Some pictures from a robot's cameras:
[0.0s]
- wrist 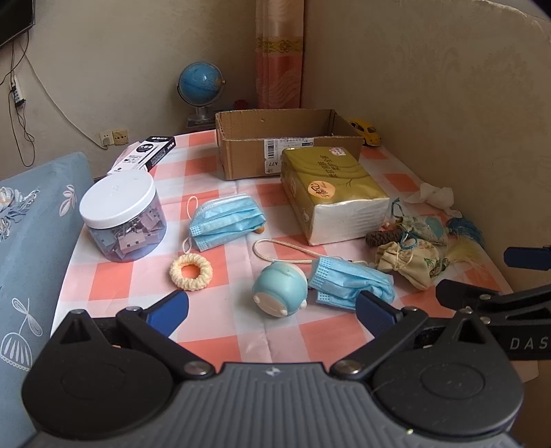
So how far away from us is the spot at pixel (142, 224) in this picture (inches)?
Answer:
around 10.1 inches
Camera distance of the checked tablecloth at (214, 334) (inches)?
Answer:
around 8.3 inches
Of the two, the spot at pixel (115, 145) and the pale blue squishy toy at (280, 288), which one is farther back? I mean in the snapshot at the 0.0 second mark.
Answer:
the spot at pixel (115, 145)
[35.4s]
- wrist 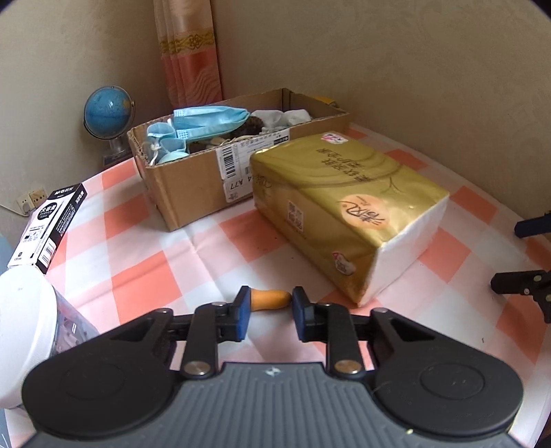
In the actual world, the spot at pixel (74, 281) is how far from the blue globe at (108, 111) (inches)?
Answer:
around 32.6 inches
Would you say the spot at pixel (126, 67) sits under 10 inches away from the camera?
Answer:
no
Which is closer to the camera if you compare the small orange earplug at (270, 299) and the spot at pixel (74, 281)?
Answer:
the small orange earplug at (270, 299)
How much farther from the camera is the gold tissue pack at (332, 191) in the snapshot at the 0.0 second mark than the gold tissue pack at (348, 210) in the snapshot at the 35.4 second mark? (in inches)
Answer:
5.0 inches
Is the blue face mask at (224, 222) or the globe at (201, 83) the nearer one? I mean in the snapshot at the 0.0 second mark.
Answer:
the blue face mask
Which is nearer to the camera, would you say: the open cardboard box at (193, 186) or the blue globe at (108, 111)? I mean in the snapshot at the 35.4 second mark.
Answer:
the open cardboard box
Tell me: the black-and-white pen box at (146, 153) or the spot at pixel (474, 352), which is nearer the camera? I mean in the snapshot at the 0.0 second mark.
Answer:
the spot at pixel (474, 352)
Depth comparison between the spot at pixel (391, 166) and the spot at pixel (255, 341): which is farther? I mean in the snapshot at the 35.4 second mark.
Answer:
the spot at pixel (391, 166)
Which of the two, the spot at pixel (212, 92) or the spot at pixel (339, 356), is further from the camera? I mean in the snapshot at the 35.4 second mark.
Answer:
the spot at pixel (212, 92)
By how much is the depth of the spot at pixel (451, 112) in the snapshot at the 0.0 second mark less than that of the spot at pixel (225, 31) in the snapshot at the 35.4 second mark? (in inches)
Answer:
11.0 inches
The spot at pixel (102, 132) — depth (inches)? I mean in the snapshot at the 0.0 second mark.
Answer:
around 43.6 inches
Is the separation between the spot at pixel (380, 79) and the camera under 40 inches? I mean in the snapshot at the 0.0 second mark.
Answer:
yes
